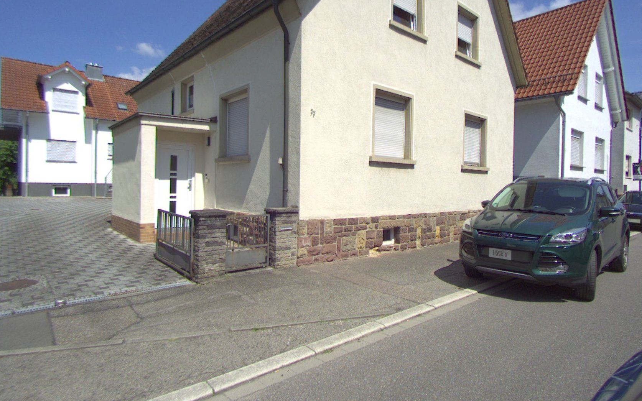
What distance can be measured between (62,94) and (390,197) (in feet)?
73.2

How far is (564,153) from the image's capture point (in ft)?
48.5

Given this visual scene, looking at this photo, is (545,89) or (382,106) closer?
(382,106)

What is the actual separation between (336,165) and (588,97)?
15.3 metres

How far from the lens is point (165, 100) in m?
11.7

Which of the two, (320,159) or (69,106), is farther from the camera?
(69,106)

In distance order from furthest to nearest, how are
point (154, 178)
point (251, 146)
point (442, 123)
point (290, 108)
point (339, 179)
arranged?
point (442, 123) → point (154, 178) → point (251, 146) → point (339, 179) → point (290, 108)

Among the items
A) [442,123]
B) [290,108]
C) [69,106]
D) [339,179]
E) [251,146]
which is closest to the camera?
[290,108]

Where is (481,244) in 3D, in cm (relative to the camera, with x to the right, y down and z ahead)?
(237, 62, 565)

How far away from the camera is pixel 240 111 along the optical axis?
842 centimetres

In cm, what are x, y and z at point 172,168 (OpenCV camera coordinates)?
(-354, -74, 902)

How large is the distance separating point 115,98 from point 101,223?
17295mm

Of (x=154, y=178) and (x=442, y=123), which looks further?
(x=442, y=123)

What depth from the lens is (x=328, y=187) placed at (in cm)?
692

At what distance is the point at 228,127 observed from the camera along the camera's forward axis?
882 cm

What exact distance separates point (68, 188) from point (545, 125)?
81.9ft

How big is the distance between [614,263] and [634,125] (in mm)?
22871

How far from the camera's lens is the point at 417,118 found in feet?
28.3

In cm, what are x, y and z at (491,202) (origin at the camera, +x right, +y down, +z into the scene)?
(297, 3, 666)

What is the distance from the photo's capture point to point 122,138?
910cm

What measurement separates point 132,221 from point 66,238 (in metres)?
1.53

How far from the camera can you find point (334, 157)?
7021 mm

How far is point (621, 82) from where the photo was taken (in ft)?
61.6
